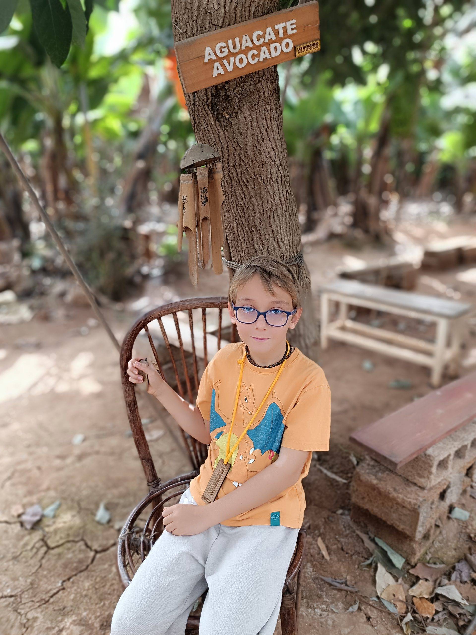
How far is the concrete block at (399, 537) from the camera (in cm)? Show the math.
Edge pixels: (350, 516), (433, 540)
True size ≈ 35.0 cm
Apparent size = √((433 − 350)² + (540 − 516)²) = 86 px
Focal length ≈ 430 px
Distance from the camera = focal length × true size ÷ apparent size = 430 × 35.0 ÷ 86 = 175.0 cm
